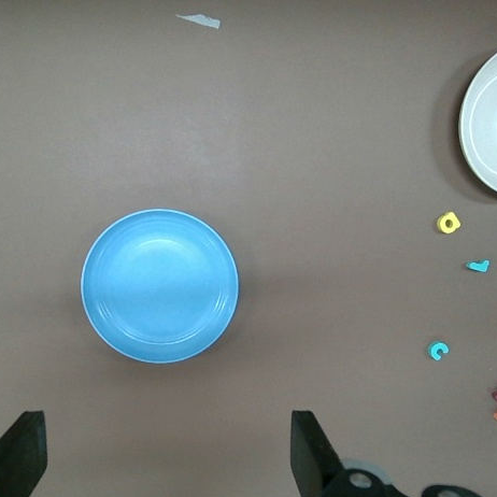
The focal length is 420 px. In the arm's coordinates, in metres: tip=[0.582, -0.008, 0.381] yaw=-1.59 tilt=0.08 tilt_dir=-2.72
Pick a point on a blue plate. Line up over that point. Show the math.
Blue plate: at (160, 285)
Spot straight below the gripper: (178, 265)
Gap right in the picture ~ -0.024 m
Gap up in the picture ~ -0.025 m
Picture right, in the arm's axes = (cos(yaw), sin(yaw)) = (cos(-1.59), sin(-1.59)) = (-0.019, -1.000)
Picture up, in the arm's axes = (-sin(yaw), cos(yaw)) = (1.000, -0.019)
Move = gap right * picture right + gap up * picture up = -0.024 * (-0.019, -1.000) + (-0.025) * (1.000, -0.019) = (-0.025, 0.024) m
Target = tip + move = (0.582, -0.008) + (-0.025, 0.024) = (0.557, 0.016) m
Length of the move = sqrt((-0.025)**2 + 0.024**2) = 0.035 m
Lined up before the move (within 0.02 m)? 0.035 >= 0.02, so no
